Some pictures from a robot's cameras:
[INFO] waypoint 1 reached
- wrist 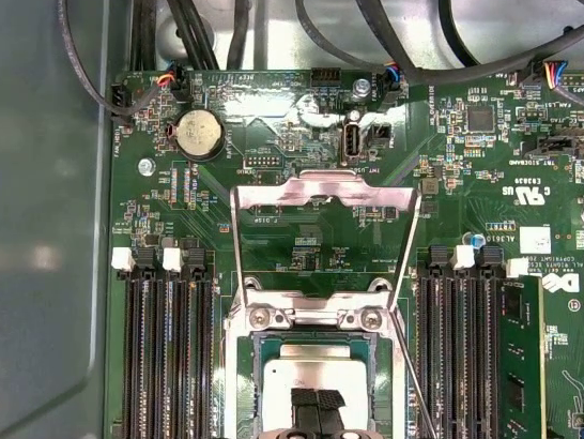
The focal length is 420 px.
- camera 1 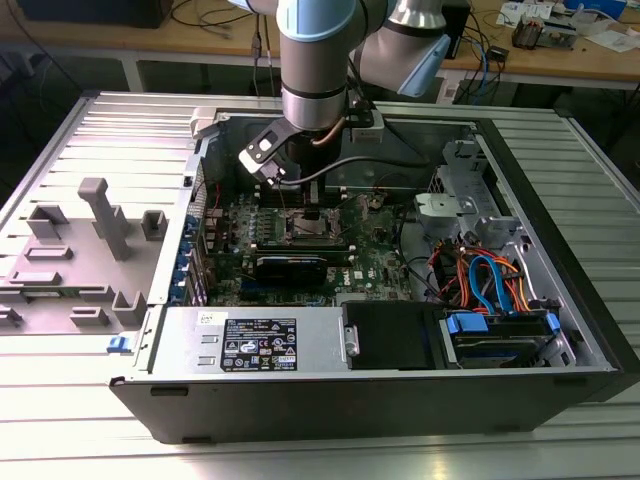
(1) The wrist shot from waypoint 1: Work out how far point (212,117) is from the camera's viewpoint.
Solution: About 18.2 centimetres
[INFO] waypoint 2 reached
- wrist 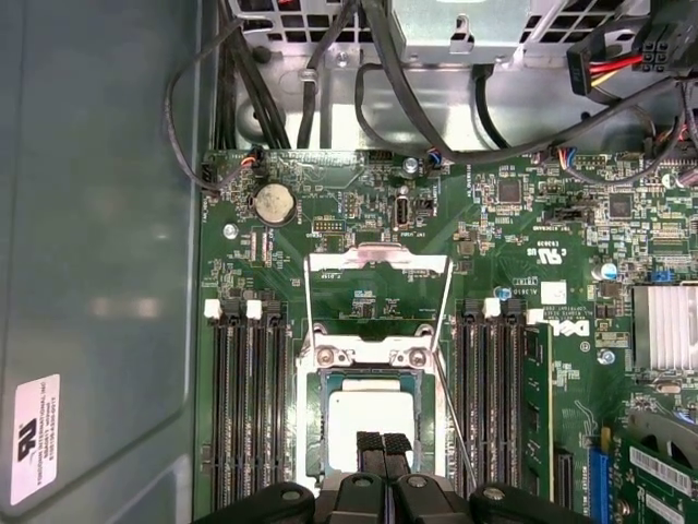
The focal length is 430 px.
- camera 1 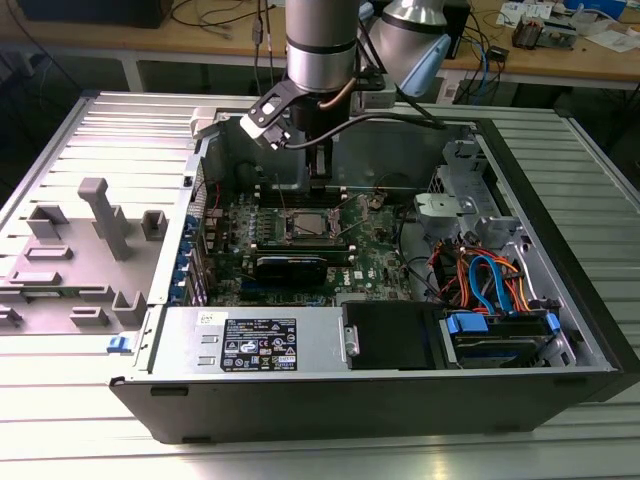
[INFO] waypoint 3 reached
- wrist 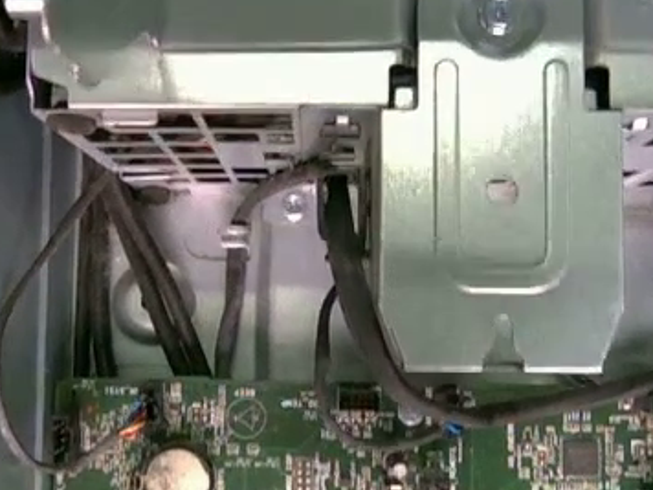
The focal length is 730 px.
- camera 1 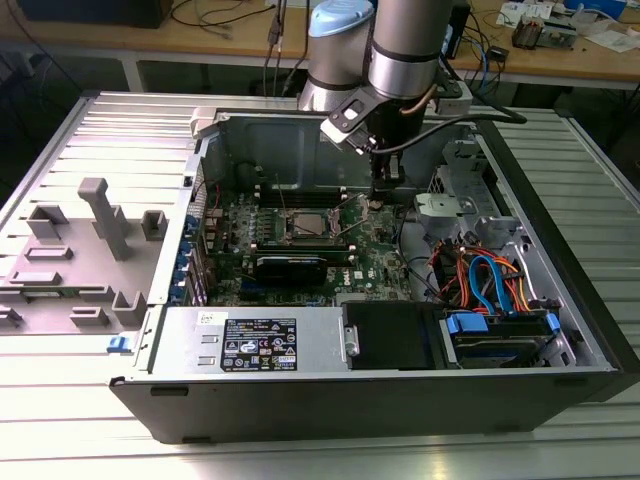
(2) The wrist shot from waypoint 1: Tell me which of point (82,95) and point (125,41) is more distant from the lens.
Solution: Point (125,41)
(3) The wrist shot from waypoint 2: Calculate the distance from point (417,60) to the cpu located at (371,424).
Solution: About 16.2 centimetres
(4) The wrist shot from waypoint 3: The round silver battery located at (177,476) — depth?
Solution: About 21.3 centimetres
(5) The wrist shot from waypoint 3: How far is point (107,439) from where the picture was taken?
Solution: About 20.3 centimetres
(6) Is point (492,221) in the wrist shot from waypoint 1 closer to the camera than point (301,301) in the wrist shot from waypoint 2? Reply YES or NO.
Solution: YES
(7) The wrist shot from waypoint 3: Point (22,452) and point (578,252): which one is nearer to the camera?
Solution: Point (578,252)
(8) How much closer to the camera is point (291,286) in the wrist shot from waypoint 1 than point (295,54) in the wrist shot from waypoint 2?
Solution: 6.8 centimetres
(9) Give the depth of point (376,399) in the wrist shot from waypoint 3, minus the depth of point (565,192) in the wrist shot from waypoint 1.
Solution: 3.6 centimetres
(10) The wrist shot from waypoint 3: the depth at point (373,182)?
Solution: About 15.6 centimetres
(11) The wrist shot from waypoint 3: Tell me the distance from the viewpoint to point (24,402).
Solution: About 20.4 centimetres
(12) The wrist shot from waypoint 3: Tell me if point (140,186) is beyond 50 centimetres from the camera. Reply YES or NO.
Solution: NO
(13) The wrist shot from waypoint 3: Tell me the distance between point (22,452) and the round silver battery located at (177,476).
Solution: About 4.7 centimetres
